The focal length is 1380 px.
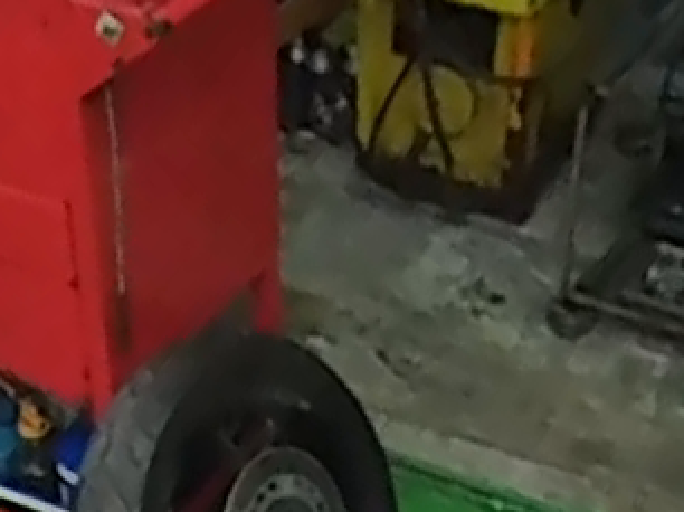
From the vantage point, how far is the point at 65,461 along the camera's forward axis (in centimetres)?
184.4

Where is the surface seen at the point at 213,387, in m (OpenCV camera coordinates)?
(-0.149, 0.152, 1.587)

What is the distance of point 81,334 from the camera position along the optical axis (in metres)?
1.525

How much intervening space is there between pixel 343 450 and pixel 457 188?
2.234 feet

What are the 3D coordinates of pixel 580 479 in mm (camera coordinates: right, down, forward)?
(336, 317, 1966)

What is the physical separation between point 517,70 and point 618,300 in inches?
15.43

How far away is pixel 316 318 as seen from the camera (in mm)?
2186

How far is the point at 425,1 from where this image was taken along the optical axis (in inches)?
79.88

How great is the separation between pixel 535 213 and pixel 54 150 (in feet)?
3.371

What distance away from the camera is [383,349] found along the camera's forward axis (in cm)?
213.1

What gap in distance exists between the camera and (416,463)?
2028mm

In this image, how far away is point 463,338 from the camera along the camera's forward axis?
215.3 cm

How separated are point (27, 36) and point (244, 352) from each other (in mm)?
493

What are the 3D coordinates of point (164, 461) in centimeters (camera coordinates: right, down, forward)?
(-19.8, 22.9, 152.2)

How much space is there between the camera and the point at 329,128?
2.393 metres

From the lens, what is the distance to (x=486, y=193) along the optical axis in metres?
2.278
